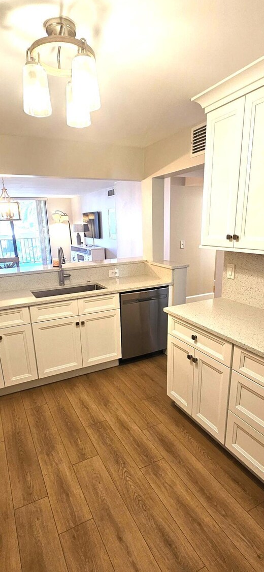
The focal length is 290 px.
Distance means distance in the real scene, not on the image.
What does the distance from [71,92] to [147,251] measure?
2.38 m

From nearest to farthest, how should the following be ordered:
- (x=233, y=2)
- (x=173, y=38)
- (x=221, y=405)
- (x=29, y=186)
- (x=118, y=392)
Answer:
(x=233, y=2) → (x=173, y=38) → (x=221, y=405) → (x=118, y=392) → (x=29, y=186)

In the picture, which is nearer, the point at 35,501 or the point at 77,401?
the point at 35,501

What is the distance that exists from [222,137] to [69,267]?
202 cm

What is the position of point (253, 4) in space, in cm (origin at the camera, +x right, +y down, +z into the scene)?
(52, -119, 134)

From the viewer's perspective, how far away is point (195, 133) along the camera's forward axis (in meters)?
2.69

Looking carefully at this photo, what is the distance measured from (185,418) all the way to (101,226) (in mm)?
5943

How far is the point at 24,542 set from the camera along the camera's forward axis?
141 cm

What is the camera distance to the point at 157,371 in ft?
10.1

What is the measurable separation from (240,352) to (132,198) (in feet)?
15.0

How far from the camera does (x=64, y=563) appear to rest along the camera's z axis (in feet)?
4.33

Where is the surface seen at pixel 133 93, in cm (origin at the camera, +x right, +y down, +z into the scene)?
(1, -136, 219)

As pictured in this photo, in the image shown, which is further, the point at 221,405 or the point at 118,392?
the point at 118,392

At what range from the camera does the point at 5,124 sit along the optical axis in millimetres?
2662

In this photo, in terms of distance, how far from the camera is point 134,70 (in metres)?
1.87

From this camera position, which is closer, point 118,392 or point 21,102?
point 21,102

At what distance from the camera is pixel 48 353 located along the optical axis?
9.09ft

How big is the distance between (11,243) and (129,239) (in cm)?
440

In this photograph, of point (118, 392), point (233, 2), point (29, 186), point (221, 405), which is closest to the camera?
point (233, 2)

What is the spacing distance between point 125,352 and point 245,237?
186 cm

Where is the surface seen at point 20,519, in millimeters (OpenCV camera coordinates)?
(-621, 1295, 1534)

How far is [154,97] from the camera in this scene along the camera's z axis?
2.26 m

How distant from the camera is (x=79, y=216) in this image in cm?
937
